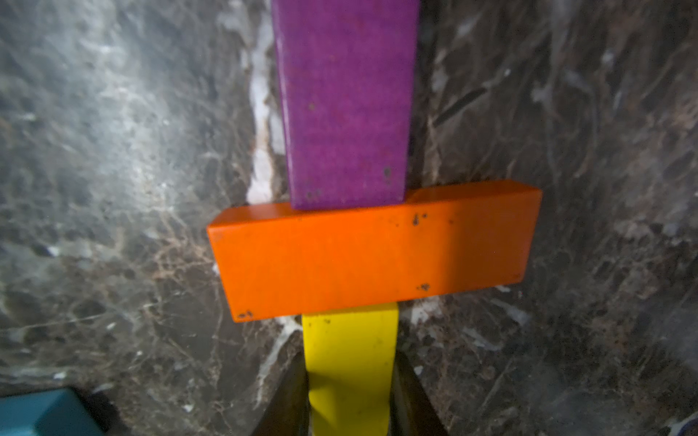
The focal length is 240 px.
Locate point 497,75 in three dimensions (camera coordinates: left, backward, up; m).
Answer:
(-0.042, -0.067, 0.038)

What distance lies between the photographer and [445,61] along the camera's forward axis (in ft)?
0.212

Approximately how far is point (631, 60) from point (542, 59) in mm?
28

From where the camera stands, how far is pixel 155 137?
0.064 meters

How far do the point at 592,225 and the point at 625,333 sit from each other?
0.067m

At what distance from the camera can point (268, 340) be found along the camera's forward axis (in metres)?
0.092

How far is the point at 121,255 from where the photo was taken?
0.074 metres

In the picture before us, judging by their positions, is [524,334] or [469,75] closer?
[469,75]

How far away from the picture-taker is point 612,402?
0.134 meters

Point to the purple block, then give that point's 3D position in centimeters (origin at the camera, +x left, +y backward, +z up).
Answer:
(345, 106), at (0.0, -5.3, 2.4)

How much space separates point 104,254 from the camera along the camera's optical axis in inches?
2.90

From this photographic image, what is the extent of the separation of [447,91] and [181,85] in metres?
0.069

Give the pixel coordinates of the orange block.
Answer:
(373, 249)

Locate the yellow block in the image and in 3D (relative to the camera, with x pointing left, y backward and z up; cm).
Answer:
[349,347], at (-0.1, -7.8, -3.7)

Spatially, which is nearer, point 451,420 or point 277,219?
point 277,219

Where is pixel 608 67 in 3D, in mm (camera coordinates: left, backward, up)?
(-75, -70, 42)

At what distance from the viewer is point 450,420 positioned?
12.4 centimetres

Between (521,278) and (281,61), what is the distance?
0.086 meters

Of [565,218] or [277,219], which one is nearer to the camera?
[277,219]

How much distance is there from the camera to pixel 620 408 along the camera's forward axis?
0.137 meters
